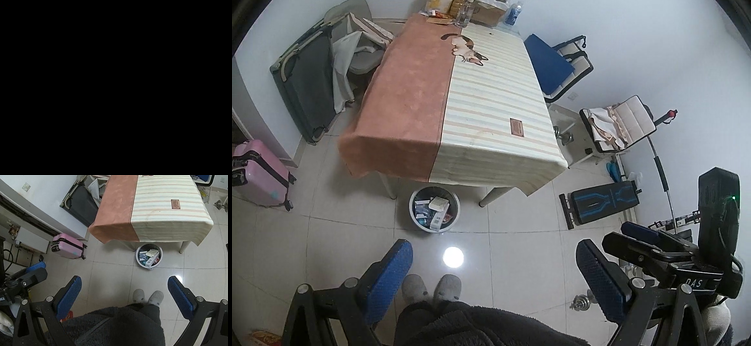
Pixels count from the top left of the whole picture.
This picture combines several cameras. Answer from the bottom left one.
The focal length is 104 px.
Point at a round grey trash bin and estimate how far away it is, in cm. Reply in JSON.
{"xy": [141, 264], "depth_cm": 91.6}
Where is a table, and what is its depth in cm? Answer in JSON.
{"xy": [158, 203], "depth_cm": 53.6}
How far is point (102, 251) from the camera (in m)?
1.42
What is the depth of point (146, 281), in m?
1.08
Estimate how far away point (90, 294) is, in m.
1.24
